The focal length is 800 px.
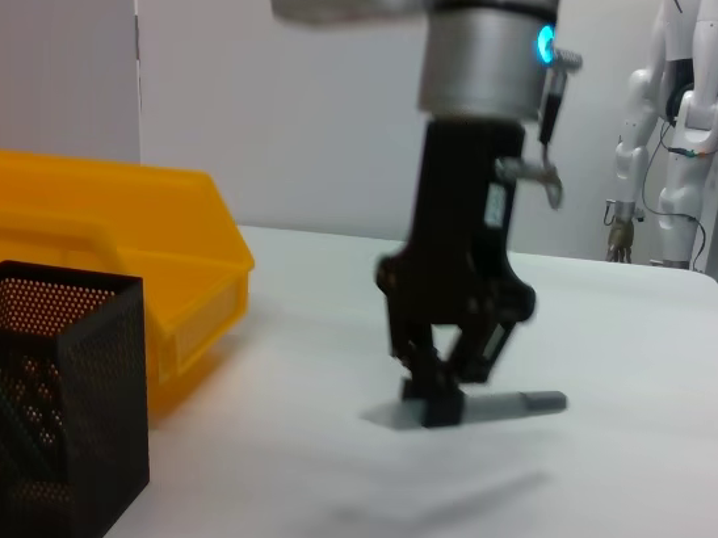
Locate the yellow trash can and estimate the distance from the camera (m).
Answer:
(108,247), 0.424 m

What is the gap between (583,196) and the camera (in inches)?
99.85

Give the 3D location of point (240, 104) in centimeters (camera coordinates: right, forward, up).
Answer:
(-12.4, 84.0, 17.3)

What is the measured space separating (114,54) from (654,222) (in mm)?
1952

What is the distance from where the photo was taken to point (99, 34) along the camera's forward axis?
756mm

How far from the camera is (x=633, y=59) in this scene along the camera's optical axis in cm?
237.2

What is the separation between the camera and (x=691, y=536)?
38.8 cm

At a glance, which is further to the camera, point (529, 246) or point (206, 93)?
point (529, 246)

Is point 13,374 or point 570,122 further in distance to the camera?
point 570,122

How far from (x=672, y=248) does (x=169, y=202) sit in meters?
1.58

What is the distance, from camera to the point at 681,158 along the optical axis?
182.1cm

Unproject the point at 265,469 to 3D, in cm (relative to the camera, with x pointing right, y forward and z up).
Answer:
(-4.9, 42.3, -10.6)

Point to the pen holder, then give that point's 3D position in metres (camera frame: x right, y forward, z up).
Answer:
(41, 416), at (-0.126, 0.320, -0.059)

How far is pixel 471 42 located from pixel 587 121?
2275mm

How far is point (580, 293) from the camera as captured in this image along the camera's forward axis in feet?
2.34

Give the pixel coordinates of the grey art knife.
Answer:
(513,404)

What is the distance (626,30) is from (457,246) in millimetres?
2243

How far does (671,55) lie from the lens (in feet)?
6.63

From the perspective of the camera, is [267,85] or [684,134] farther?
[684,134]

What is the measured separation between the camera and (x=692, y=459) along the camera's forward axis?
0.46 meters
